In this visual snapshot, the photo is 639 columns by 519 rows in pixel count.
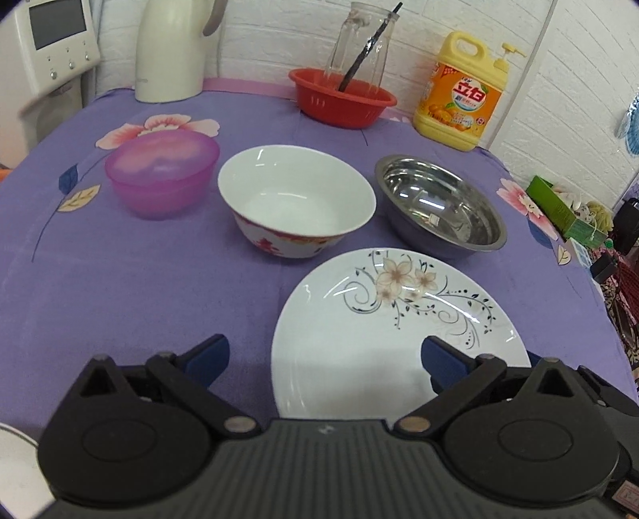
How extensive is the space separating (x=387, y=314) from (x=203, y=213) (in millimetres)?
169

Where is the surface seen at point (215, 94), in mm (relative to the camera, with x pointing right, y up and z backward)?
(-204, 305, -442)

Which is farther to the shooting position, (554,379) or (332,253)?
(332,253)

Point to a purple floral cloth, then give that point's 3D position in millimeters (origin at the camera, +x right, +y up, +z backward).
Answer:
(120, 288), at (-143, -15, -167)

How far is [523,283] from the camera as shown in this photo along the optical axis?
287mm

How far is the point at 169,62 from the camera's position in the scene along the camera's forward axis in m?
0.342

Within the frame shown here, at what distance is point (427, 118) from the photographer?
1.655ft

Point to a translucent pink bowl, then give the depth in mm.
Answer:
[162,174], 249 mm

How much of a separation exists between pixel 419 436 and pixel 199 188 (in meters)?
0.224

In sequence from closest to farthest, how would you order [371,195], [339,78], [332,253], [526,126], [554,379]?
1. [554,379]
2. [371,195]
3. [332,253]
4. [339,78]
5. [526,126]

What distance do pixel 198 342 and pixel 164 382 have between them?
0.311ft

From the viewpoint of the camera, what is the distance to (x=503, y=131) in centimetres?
61.6

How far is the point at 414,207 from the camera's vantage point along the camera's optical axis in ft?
0.971

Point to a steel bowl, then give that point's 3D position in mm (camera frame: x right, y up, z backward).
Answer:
(441, 204), at (121, 66, -301)

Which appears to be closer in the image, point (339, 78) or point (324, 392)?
point (324, 392)

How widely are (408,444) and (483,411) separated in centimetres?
2.1

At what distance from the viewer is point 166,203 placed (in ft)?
0.652

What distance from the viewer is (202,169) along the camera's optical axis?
200 mm

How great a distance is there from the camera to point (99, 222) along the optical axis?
19.6 cm

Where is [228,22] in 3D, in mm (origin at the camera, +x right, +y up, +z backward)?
(-194, 463, -402)
